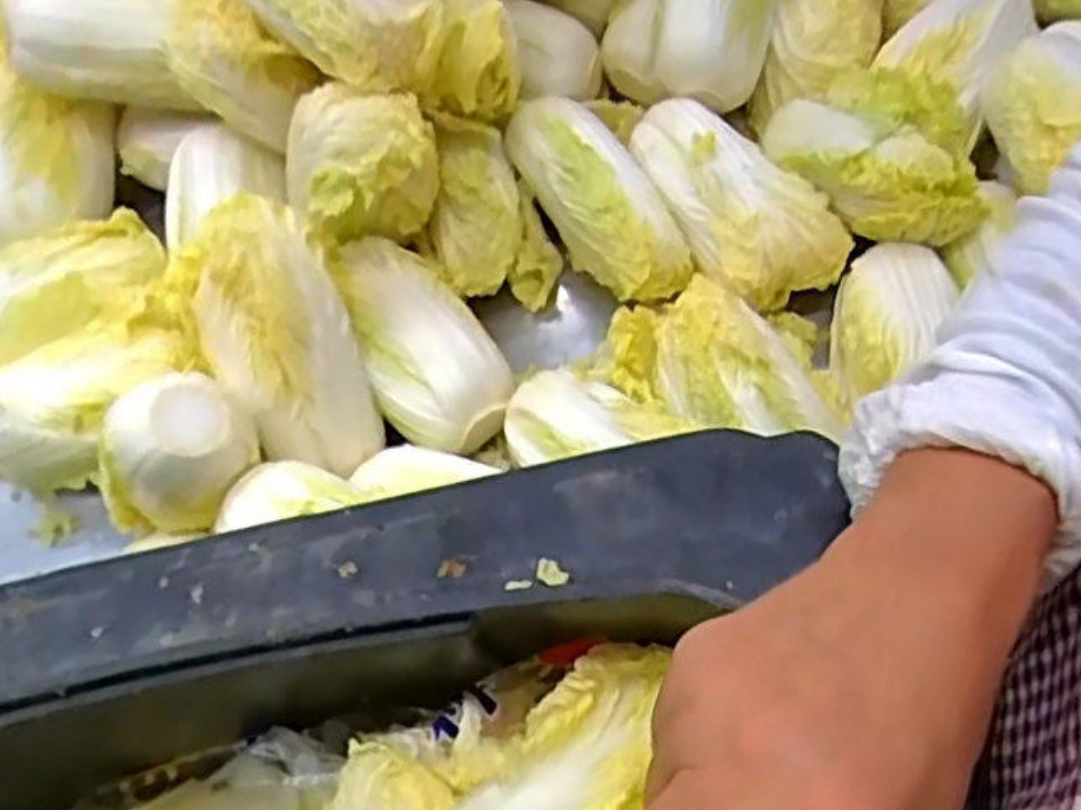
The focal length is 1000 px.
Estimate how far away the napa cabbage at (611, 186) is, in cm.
57.6
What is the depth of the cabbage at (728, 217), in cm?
57.5
